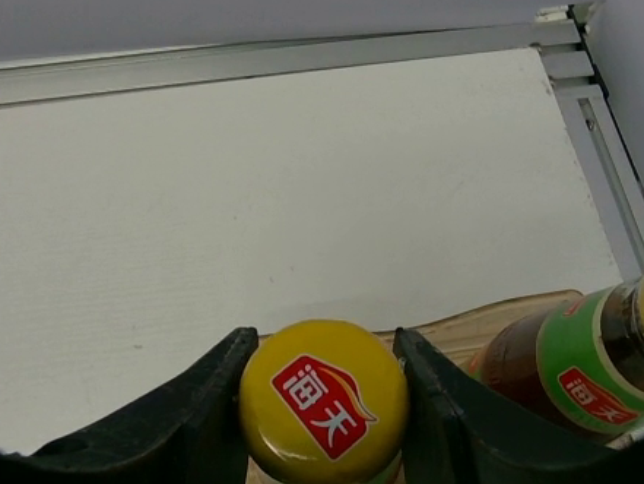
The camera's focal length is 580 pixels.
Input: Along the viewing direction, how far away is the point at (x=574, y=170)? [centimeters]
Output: Estimated at 35.5 cm.
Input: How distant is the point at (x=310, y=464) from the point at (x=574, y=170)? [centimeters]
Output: Around 30.9 cm.
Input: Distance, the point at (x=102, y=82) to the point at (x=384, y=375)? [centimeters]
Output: Around 33.5 cm, point to point.
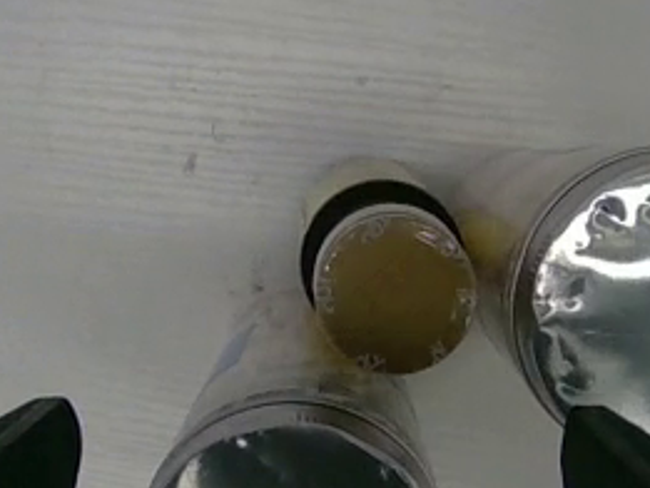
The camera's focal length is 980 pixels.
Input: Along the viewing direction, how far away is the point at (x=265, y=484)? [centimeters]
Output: Estimated at 17.1 cm.
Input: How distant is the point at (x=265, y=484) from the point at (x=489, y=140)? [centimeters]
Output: Around 17.1 cm.
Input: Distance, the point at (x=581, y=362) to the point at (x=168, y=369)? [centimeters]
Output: Around 17.8 cm, point to point.
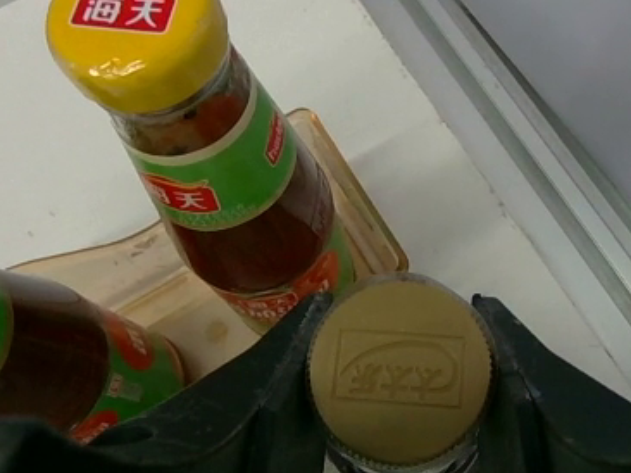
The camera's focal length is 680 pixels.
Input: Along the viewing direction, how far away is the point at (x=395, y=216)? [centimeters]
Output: Estimated at 31.3 cm.
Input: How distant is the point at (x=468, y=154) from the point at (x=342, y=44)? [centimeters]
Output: Around 8.9 cm.
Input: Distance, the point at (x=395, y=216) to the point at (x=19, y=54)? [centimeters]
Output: Around 22.3 cm, point to point.
